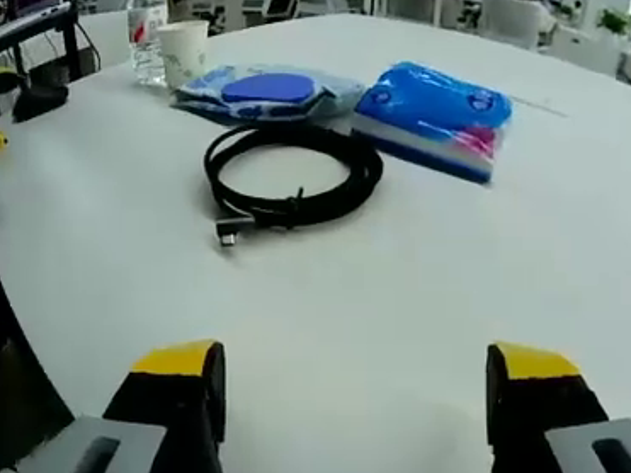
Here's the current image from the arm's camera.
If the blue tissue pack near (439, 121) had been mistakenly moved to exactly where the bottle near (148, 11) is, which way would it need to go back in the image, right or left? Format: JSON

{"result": "right"}

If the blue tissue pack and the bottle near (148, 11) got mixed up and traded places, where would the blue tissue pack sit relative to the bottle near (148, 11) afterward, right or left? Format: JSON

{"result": "left"}

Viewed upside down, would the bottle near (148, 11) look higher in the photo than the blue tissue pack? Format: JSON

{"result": "no"}

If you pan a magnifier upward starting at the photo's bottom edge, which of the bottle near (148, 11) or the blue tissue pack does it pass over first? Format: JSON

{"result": "the blue tissue pack"}

